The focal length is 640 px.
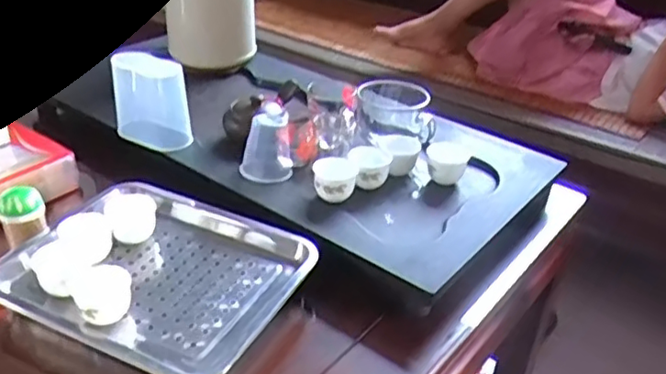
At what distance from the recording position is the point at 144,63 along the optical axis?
0.88m

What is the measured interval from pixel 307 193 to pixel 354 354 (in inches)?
9.97

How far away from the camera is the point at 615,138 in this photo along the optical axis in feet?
4.92

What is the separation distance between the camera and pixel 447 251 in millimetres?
730

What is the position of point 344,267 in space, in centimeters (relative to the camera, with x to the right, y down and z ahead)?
(1.3, 9.4, 74.9)

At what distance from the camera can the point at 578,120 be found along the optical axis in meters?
1.60

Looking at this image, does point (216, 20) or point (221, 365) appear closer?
point (221, 365)

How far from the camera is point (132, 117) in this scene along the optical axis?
0.91 metres

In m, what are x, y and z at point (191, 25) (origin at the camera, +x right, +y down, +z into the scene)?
(-0.254, -0.290, 1.151)

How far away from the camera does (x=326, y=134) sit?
0.93 m

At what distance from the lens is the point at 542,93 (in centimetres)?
174.4

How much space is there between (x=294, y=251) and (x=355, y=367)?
0.532ft

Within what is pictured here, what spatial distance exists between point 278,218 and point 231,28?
47.5 centimetres

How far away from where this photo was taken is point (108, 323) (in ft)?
2.11

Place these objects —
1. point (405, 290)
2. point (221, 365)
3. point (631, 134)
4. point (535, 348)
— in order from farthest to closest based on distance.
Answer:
point (631, 134) → point (535, 348) → point (405, 290) → point (221, 365)

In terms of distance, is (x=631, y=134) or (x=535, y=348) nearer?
(x=535, y=348)

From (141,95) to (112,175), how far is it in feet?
0.86

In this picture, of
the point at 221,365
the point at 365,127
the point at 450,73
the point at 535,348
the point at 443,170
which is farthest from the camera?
the point at 450,73

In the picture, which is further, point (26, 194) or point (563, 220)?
point (563, 220)

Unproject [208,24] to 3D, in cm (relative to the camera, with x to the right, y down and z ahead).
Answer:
(-22.0, -28.8, 113.8)

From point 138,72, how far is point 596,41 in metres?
1.18

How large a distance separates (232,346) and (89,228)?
243mm

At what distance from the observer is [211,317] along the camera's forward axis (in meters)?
0.65
